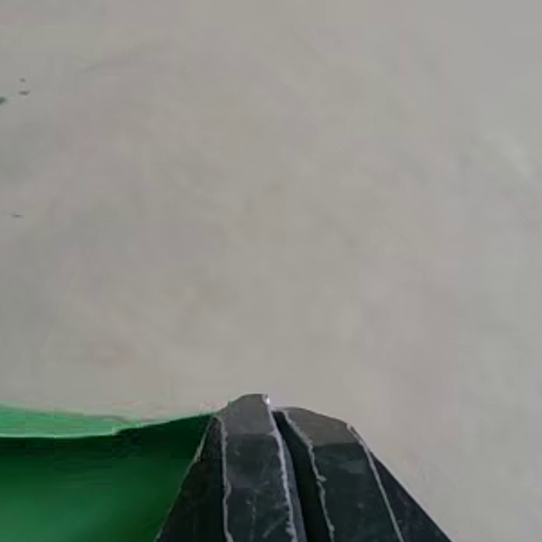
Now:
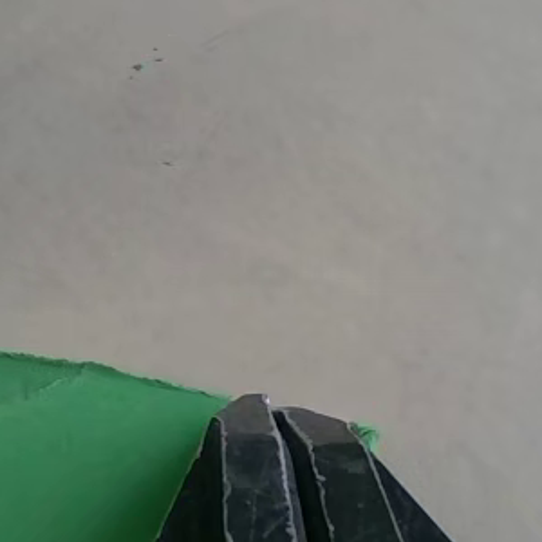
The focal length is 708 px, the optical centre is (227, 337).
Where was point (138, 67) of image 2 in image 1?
[1, 100]
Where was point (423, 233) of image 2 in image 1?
[266, 315]
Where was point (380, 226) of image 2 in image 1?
[222, 305]
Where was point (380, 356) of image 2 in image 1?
hidden
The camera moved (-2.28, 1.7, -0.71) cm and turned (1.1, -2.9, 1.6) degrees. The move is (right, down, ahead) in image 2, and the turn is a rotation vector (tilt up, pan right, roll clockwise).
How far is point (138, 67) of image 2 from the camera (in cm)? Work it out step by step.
Same point in image 1: (1, 100)
Lens distortion: small
Corrected for the turn = (1, 100) rotated by (-1.1, 2.9, -1.6) degrees = (35, 124)
Parallax in x = 35 - 138 = -103 px
Pixels from centre = 35 - 227 = -192 px
Depth = (focal length * move right - pixels from centre * move ahead) / parallax = (708 * (-2.28) - (-192) * (-0.71)) / (-103) = (-1614.24 - 136.32) / (-103) = -1750.56 / (-103) = 17.0 cm
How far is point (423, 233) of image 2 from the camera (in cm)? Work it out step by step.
Same point in image 1: (266, 315)
Lens distortion: small
Corrected for the turn = (266, 315) rotated by (-1.1, 2.9, -1.6) degrees = (302, 327)
Parallax in x = 302 - 423 = -121 px
Pixels from centre = 302 - 227 = 75 px
Depth = (focal length * move right - pixels from centre * move ahead) / parallax = (708 * (-2.28) - 75 * (-0.71)) / (-121) = (-1614.24 - (-53.25)) / (-121) = -1560.99 / (-121) = 12.9 cm
